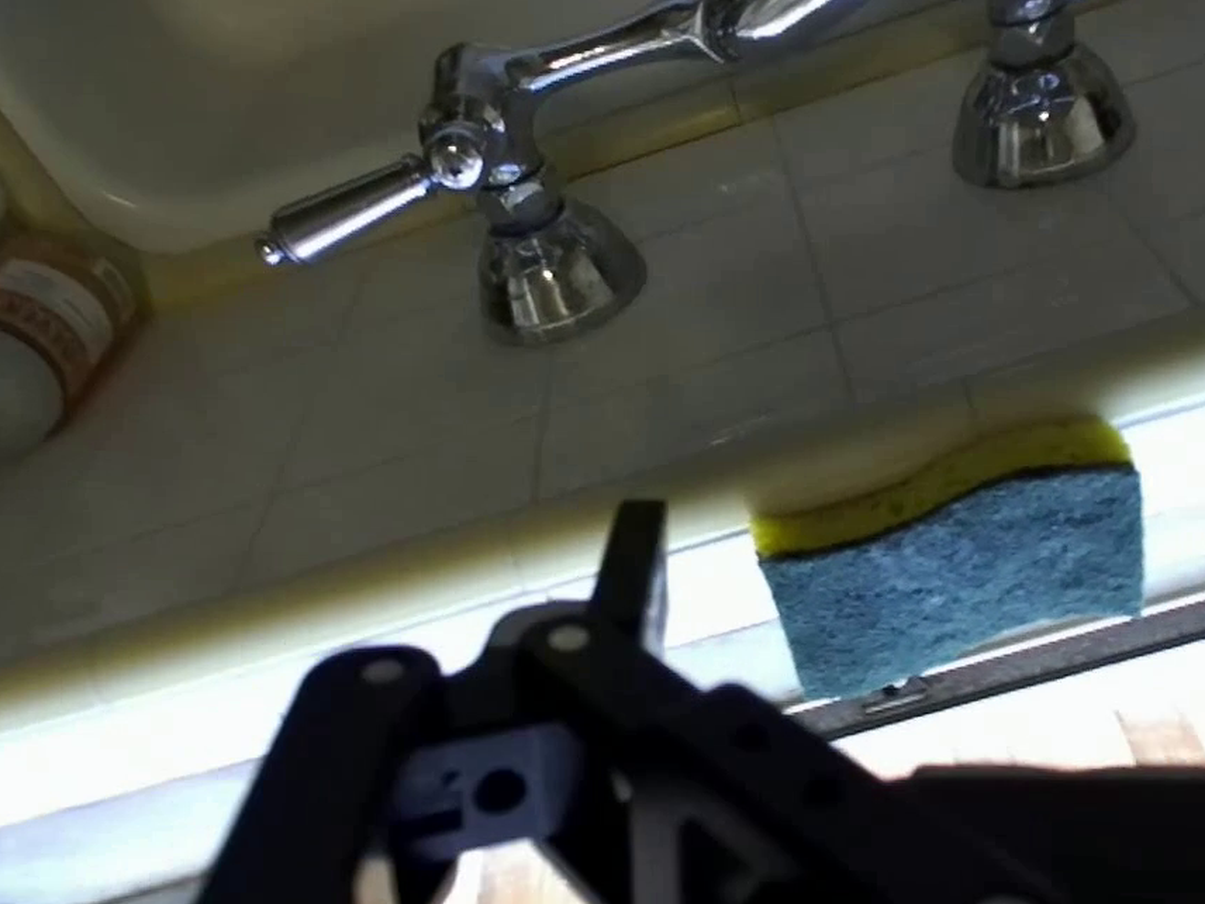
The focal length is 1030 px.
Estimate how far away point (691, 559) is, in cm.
32.8
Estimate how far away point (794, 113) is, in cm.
51.6
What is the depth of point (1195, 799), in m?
0.094
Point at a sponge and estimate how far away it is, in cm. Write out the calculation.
Position in the image: (990, 548)
Opposite edges: (777, 607), (1140, 501)
Size in the image = sqrt((1140 - 777)^2 + (607 - 501)^2) = 378 px
Actual size: about 11.1 cm
Distance from the camera = focal length * actual size / size in the image = 1030 * 11.1 / 378 = 30.2 cm
